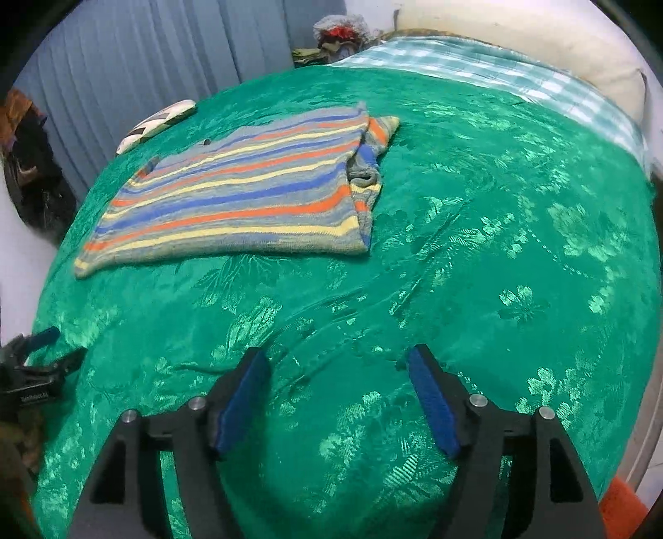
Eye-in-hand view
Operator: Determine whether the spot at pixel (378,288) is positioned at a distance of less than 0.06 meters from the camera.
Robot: no
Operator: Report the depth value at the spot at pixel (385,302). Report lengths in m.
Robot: 0.129 meters or so.
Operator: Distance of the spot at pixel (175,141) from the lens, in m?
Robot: Approximately 0.450 meters.
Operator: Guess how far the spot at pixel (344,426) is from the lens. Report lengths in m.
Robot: 0.095 meters from the camera.
